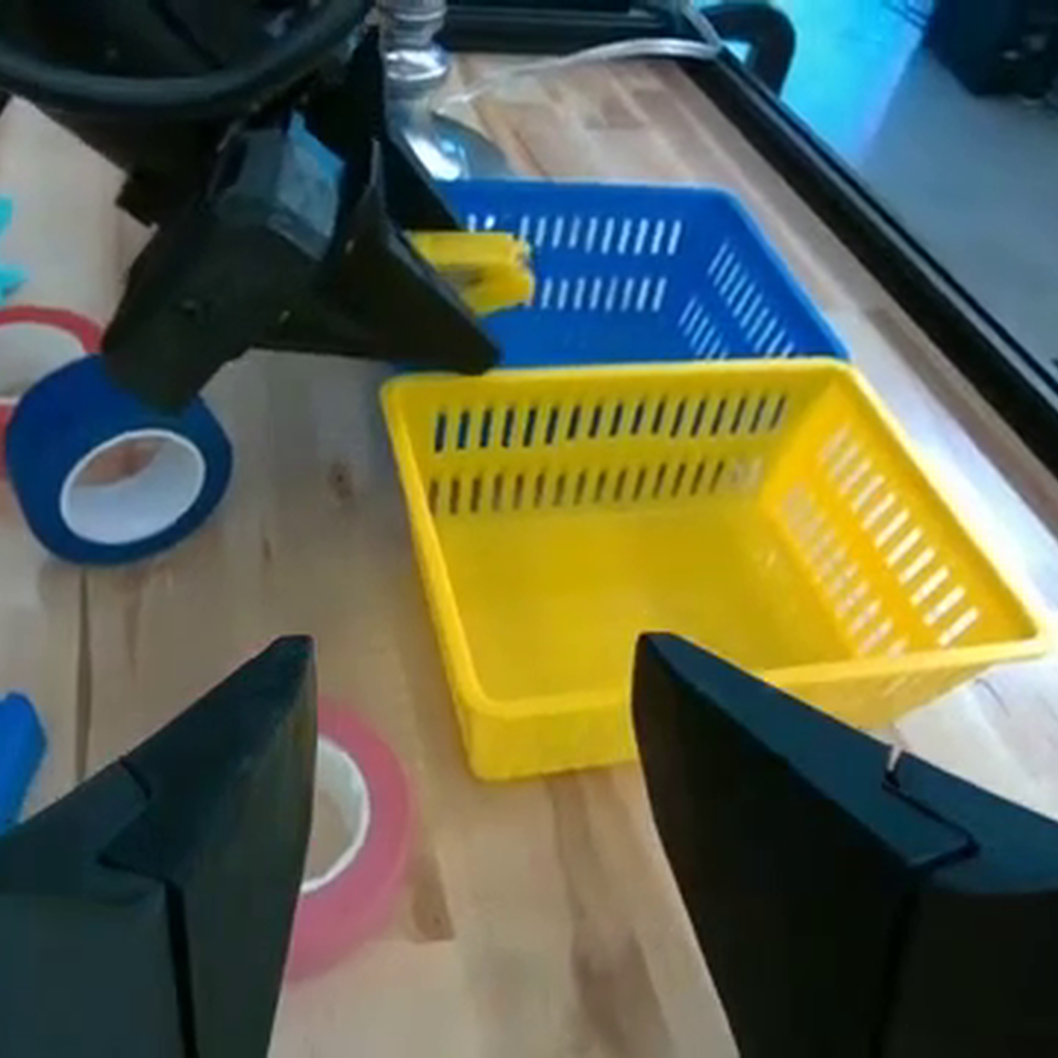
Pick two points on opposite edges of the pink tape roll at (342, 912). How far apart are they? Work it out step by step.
True size: about 5.1 cm
Edges: (341, 956), (370, 729)
Apparent size = sqrt((370 - 341)^2 + (956 - 729)^2) = 229 px
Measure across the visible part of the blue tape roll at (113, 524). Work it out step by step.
True size: about 6.3 cm
Edges: (7, 427), (210, 512)
Apparent size = sqrt((210 - 7)^2 + (512 - 427)^2) = 220 px
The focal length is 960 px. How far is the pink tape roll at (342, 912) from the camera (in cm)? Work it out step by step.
Depth = focal length * true size / apparent size = 960 * 5.1 / 229 = 21.4 cm
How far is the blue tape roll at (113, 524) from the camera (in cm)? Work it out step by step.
Depth = focal length * true size / apparent size = 960 * 6.3 / 220 = 27.5 cm
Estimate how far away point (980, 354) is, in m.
0.405
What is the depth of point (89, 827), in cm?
6.4
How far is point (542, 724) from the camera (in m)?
0.212
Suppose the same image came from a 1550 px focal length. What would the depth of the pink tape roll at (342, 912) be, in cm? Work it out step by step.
Depth = focal length * true size / apparent size = 1550 * 5.1 / 229 = 34.5 cm
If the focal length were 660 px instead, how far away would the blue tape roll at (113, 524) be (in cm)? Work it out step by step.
Depth = focal length * true size / apparent size = 660 * 6.3 / 220 = 18.9 cm
